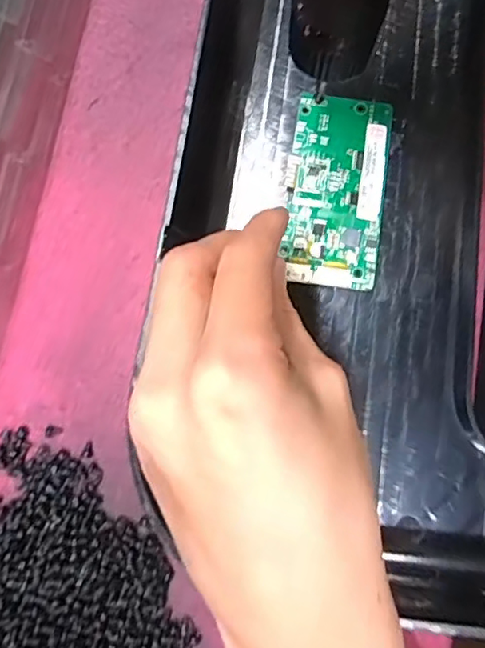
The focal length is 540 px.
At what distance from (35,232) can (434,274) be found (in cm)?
19.6

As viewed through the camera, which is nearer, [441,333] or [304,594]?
[304,594]

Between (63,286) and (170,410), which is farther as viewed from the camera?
(63,286)

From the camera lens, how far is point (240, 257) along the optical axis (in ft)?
0.579

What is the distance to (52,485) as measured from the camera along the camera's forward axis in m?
0.280

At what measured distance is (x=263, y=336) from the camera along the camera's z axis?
0.525 ft

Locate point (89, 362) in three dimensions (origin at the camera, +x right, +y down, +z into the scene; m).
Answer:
(-0.067, 0.012, 0.280)

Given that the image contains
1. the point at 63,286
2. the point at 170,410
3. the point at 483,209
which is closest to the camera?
the point at 170,410

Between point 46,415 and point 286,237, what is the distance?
0.135 m

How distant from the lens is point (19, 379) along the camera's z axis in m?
0.285

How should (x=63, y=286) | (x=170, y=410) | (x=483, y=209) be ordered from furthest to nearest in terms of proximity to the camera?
1. (x=63, y=286)
2. (x=483, y=209)
3. (x=170, y=410)

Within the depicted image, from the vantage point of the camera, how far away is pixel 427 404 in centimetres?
25.3

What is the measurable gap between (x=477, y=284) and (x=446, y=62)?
0.384ft

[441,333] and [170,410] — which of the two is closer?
[170,410]

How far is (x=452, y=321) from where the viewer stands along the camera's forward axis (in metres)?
0.252

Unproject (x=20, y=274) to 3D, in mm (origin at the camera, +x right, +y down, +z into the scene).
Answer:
(-103, -29, 286)

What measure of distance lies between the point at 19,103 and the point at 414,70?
0.196 metres

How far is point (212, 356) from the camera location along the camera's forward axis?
0.154 metres

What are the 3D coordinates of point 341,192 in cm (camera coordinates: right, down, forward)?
(4.9, -6.5, 25.5)

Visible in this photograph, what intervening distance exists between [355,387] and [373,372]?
0.035 feet

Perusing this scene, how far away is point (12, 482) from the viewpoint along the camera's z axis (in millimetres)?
284

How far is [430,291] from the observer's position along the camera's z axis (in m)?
0.253

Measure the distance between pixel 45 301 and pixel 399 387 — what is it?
17.1cm
